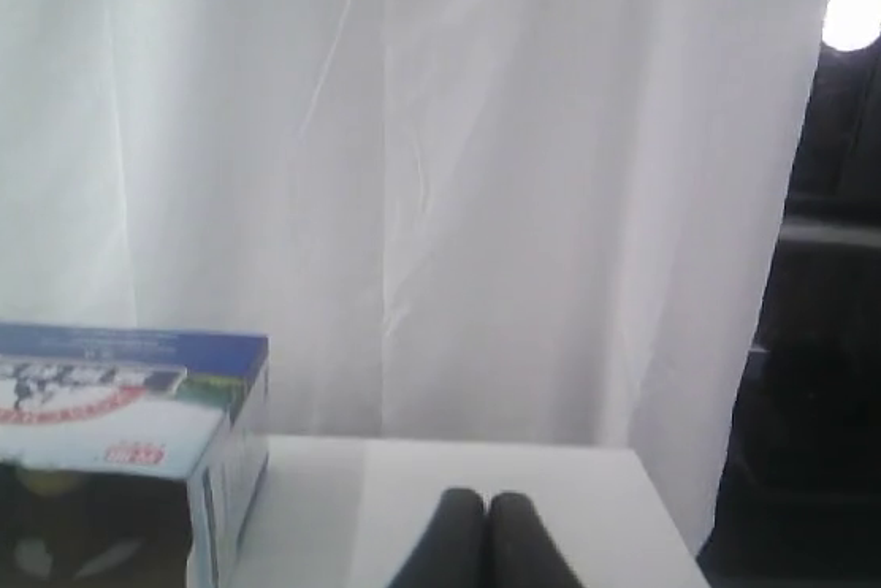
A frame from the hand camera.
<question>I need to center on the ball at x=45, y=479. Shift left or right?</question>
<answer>Should be left.</answer>
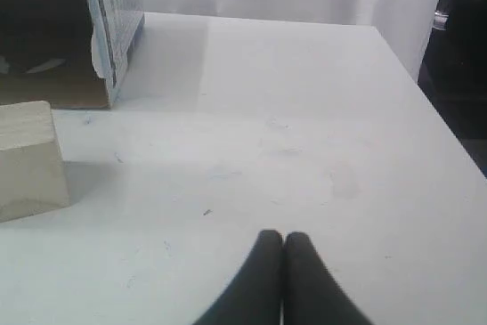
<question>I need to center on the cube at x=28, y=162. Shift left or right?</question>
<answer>Should be left.</answer>
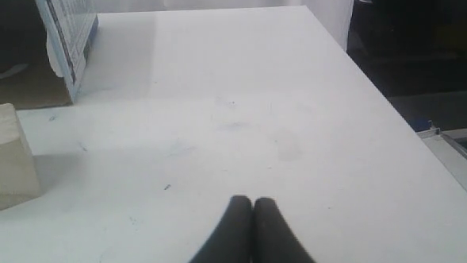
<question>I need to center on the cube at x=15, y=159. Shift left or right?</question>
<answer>Should be left.</answer>
